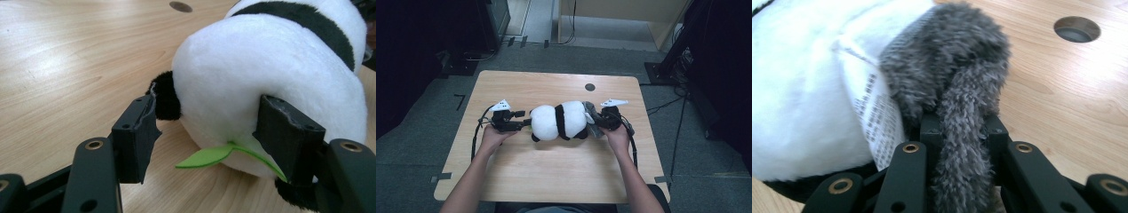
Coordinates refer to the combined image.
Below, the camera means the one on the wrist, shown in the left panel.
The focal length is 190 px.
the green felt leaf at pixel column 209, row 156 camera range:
122 mm
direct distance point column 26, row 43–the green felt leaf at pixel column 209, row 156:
230 mm
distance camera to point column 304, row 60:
110 mm
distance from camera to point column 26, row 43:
208 mm
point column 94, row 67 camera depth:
211 mm
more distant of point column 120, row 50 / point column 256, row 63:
point column 120, row 50
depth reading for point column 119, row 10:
311 mm
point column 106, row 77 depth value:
206 mm
